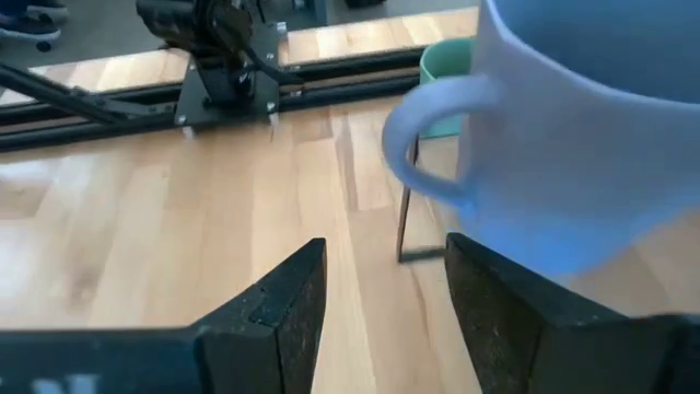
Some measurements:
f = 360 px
How much do the fingers need to go left or right to get in line with the mug at x=445, y=59?
Best guess: 8.3 centimetres right.
what depth is the mug at x=445, y=59 at
Depth: 35.1 centimetres.
From the hand camera, give the mug at x=445, y=59's vertical offset from the gripper centerline.
You need 5.9 centimetres up.
